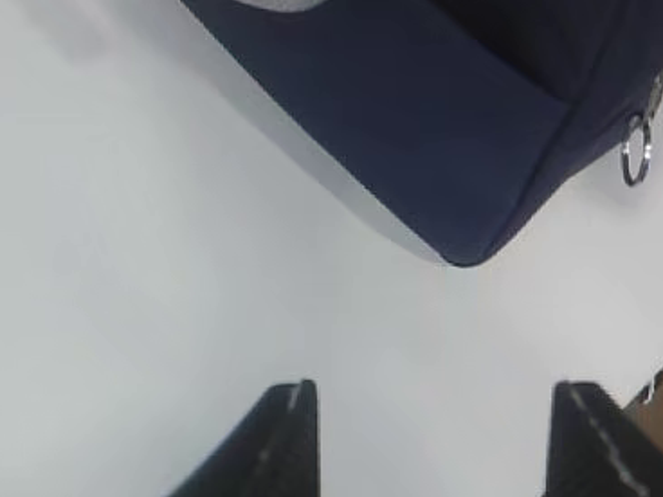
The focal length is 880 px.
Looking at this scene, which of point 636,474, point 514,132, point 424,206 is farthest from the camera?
point 424,206

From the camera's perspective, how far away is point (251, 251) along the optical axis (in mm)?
356

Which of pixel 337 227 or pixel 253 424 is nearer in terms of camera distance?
pixel 253 424

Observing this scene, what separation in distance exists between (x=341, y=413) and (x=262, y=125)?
127 mm

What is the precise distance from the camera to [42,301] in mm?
341

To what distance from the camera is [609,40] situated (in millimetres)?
232

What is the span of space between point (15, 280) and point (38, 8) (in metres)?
0.125

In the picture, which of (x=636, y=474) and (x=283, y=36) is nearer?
(x=636, y=474)

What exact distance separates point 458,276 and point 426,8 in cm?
12.8

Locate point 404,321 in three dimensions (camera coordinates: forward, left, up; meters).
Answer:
(0.349, -0.029, -0.029)

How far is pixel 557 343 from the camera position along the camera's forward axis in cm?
35.1

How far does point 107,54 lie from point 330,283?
13.9cm

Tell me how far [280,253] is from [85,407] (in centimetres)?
9.0

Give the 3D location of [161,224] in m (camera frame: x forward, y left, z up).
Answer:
(0.357, 0.066, 0.010)

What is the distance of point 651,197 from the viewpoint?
0.381m

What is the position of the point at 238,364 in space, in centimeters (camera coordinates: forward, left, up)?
(33.8, 3.4, -4.3)

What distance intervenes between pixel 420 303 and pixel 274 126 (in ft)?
0.322

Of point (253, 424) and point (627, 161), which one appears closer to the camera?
point (253, 424)

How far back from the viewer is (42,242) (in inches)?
13.80

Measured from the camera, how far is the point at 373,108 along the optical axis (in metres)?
0.319

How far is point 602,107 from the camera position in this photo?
0.266m

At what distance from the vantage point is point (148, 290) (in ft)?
1.136

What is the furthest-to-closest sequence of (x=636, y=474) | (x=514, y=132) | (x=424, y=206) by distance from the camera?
(x=424, y=206) → (x=514, y=132) → (x=636, y=474)
